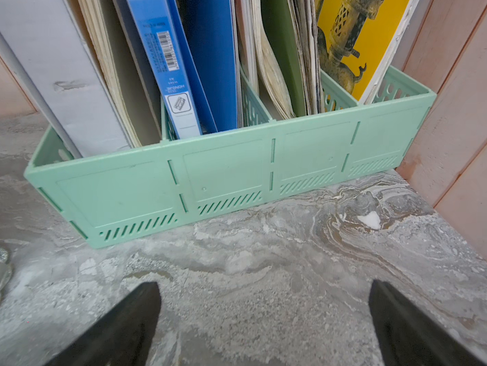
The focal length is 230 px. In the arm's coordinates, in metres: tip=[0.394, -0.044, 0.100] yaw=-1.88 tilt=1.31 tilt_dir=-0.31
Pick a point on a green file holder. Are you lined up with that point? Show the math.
Green file holder: at (235, 173)
Going straight down, the gripper lands at: (268, 353)
Offset right in the picture ~ -0.029 m
Offset up in the picture ~ 0.103 m
Picture right, in the arm's axes = (cos(yaw), sin(yaw)) = (cos(-1.88), sin(-1.88)) = (-0.304, -0.953)
Picture up, in the arm's axes = (-sin(yaw), cos(yaw)) = (0.953, -0.304)
Move = offset right * picture right + offset up * picture up = -0.029 * (-0.304, -0.953) + 0.103 * (0.953, -0.304) = (0.107, -0.004) m
New position = tip + move = (0.394, -0.044) + (0.107, -0.004) = (0.501, -0.048) m
Distance to move = sqrt(0.107**2 + (-0.004)**2) = 0.107 m
Lined up (within 0.02 m)? 0.107 >= 0.02, so no
